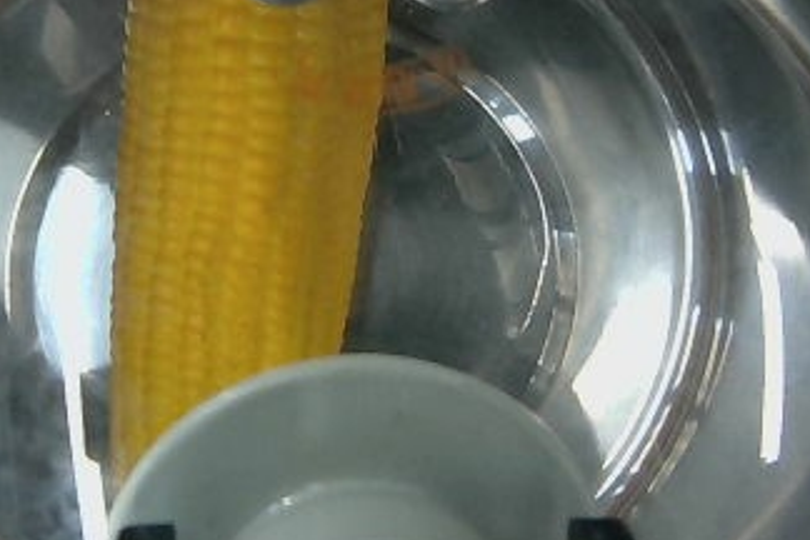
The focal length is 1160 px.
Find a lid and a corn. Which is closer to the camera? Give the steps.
Lid: pixel (491, 56), depth ≈ 26.1 cm
Corn: pixel (253, 93), depth ≈ 21.0 cm
Depths: 21.0 < 26.1
Answer: corn
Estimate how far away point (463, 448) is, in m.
0.151
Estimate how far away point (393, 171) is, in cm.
27.9
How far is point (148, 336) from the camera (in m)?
0.227
